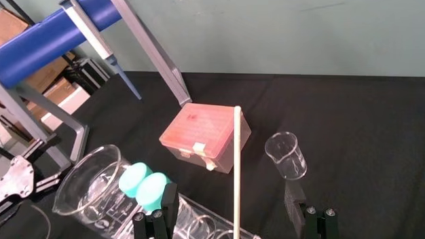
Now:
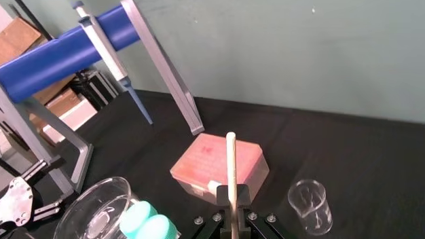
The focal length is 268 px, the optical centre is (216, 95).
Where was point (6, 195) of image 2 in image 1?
[8, 172]
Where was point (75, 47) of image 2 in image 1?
[59, 29]
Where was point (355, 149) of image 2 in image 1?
[328, 104]
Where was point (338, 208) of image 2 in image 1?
[312, 155]
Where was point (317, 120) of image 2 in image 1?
[295, 82]
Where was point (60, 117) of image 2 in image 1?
[58, 105]
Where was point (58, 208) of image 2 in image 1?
[57, 179]
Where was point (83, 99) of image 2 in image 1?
[78, 87]
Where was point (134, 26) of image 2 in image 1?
[114, 4]
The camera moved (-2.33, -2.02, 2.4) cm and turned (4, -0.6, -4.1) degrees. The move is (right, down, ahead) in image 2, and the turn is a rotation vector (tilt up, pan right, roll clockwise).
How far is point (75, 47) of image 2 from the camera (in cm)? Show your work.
In image 1: (59, 29)
Lens distortion: small
Without the rotation = (59, 29) rotated by (-4, 0.6, 4.1) degrees = (70, 38)
Shift in y = 38 − 47 = -9 px, too small to triangulate
Depth by eye ≈ 47.0 cm
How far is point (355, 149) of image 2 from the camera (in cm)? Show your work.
In image 1: (328, 104)
Lens distortion: small
Without the rotation = (328, 104) rotated by (-4, 0.6, 4.1) degrees = (330, 131)
Shift in x = 330 − 355 = -25 px
Pixels from centre = 330 − 216 = 114 px
Depth = (focal length × move right − pixels from centre × move ahead) / shift = (268 × (-2.33) − 114 × 2.4) / (-25) = (-624.44 − 273.6) / (-25) = -898.04 / (-25) = 35.9 cm
